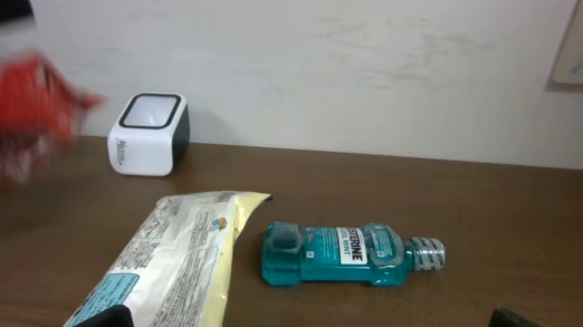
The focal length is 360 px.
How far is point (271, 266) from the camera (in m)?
0.33
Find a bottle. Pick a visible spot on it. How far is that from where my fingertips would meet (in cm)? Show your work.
Where the fingertips would meet: at (307, 325), depth ≈ 9.5 cm
Bottle: at (364, 255), depth ≈ 33.3 cm
Forward = object depth - fingertip depth = 33.3 - 9.5 = 23.8 cm
Right of the fingertips ≈ 5.2 cm
Down from the fingertips ≈ 2.2 cm
Total distance = √(forward² + right² + down²) = √(23.8² + 5.2² + 2.2²) = 24.5 cm
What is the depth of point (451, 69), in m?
0.55
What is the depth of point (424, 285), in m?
0.35
